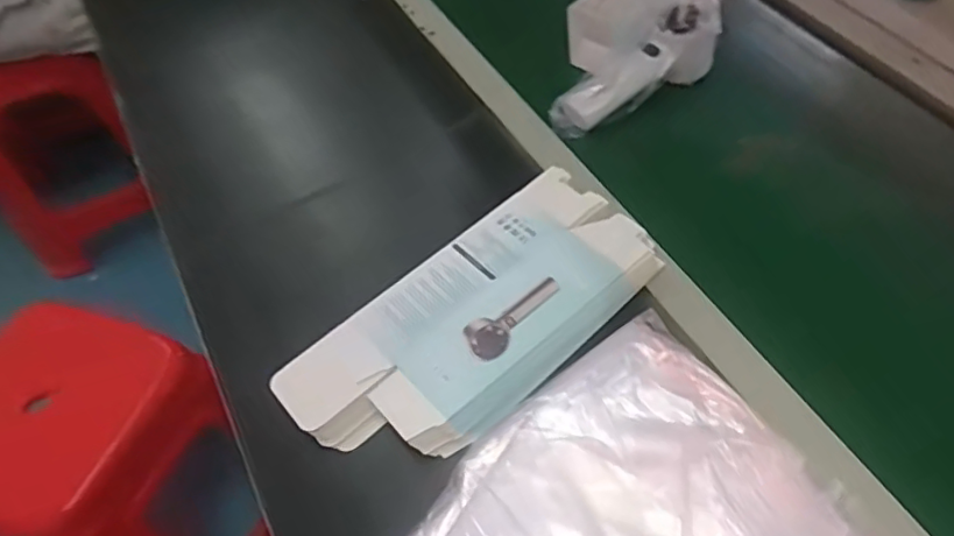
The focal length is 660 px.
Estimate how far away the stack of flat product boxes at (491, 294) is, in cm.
47.5
